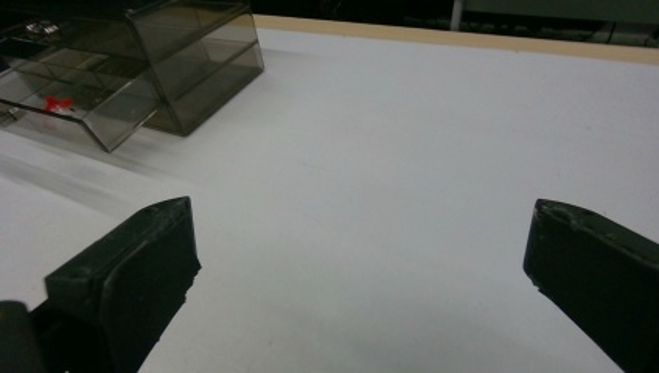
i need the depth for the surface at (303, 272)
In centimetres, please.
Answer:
20 centimetres
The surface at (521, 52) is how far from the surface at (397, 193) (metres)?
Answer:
0.25 metres
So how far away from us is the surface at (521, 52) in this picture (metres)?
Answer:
0.36 metres
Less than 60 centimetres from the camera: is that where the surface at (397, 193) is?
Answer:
Yes
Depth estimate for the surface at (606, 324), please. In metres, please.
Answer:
0.07 metres
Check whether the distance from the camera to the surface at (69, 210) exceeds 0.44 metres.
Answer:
No
